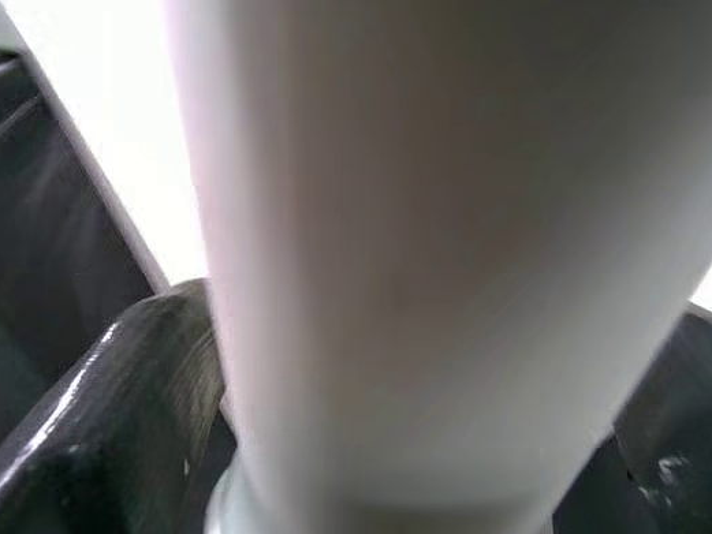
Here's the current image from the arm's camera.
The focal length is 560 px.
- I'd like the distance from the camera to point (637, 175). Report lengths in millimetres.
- 54 millimetres.
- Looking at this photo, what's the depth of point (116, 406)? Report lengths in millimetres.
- 60 millimetres.
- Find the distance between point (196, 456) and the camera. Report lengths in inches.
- 2.9 inches.
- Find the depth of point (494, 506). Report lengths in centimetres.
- 6.7 centimetres.
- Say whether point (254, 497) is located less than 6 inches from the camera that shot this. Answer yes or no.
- Yes.
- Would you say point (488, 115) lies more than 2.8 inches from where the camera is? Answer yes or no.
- No.
